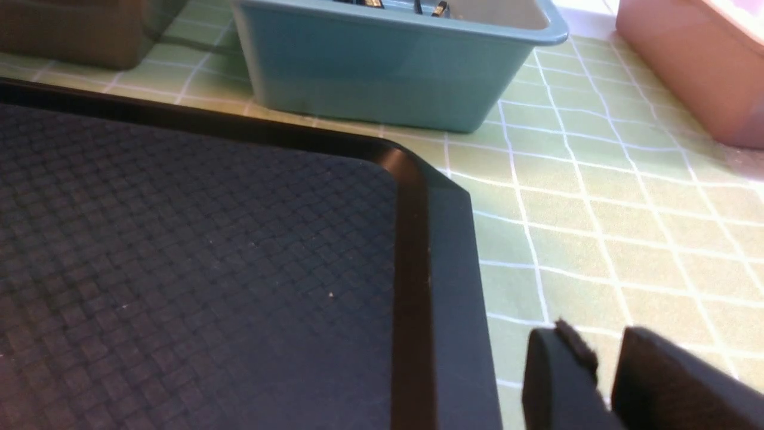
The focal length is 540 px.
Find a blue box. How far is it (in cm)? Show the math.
Position in the image: (388, 72)
Endpoints: (248, 66), (521, 66)
Apparent size = 521 - 248 = 273 px
Real size ≈ 17.9 cm
Distance from the camera = focal length * real size / apparent size = 540 * 17.9 / 273 = 35.4 cm
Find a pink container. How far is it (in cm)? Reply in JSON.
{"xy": [687, 66], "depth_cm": 48.1}
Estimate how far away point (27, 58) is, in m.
0.384
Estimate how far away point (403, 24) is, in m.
0.311
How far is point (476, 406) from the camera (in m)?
0.216
